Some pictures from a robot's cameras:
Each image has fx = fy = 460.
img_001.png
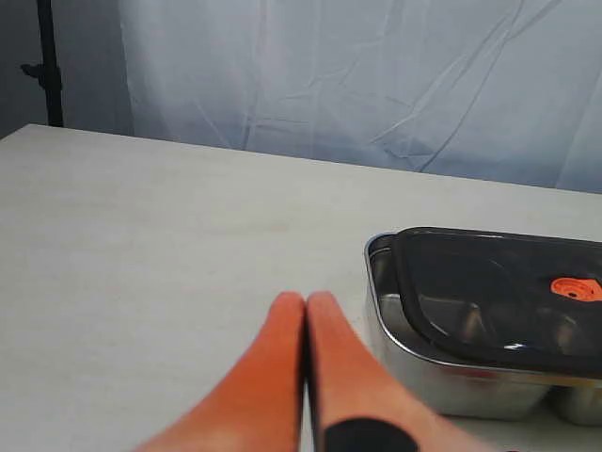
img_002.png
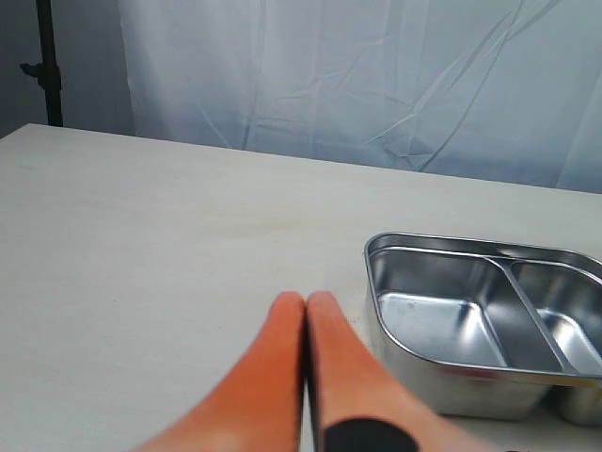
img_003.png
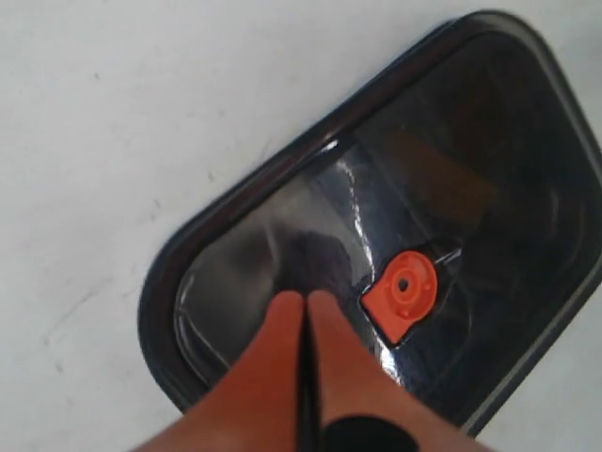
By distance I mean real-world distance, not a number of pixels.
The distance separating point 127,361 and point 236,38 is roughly 16.4 centimeters.
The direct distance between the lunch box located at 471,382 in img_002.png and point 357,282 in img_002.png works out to 16.2 centimeters.
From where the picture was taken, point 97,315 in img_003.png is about 20.9 centimeters away.
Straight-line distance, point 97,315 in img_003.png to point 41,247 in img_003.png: 3.8 centimeters.
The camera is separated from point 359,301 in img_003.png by 26.2 centimeters.
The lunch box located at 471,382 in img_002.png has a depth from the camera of 29.7 centimeters.
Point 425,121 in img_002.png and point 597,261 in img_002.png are 36.5 centimeters apart.
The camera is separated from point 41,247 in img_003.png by 19.9 centimeters.
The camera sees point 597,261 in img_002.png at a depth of 38.9 centimeters.
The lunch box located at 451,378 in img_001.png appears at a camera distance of 29.5 centimeters.
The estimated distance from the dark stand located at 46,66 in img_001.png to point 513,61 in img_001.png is 68.0 centimeters.
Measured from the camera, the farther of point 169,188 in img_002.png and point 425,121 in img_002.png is point 425,121 in img_002.png.
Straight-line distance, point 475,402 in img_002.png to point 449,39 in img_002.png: 50.4 centimeters.
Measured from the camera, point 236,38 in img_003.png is 23.4 centimeters away.
